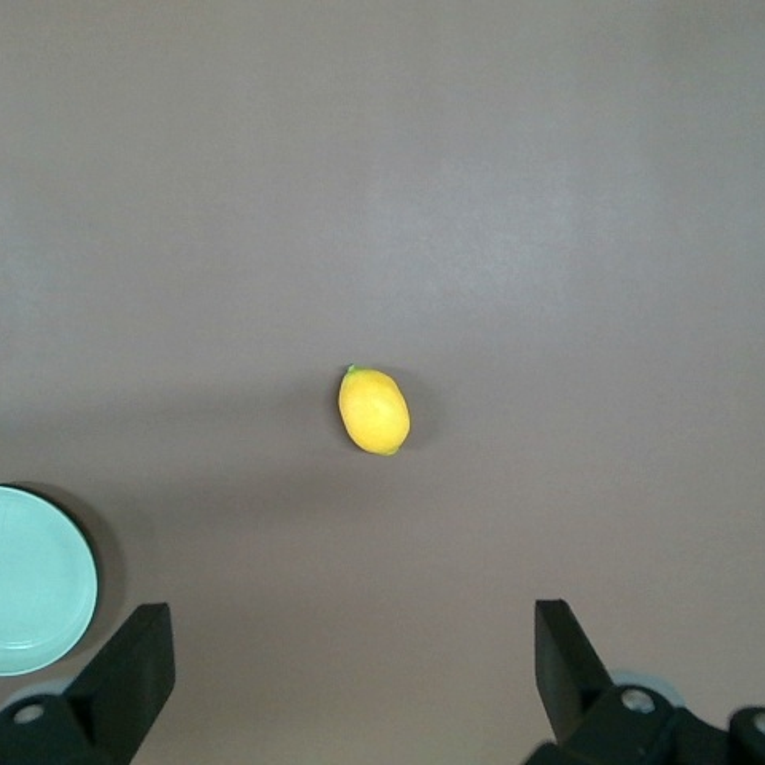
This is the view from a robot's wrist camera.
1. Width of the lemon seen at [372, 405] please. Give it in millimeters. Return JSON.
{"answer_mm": 65}
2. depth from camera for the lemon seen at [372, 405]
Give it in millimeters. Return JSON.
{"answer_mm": 567}
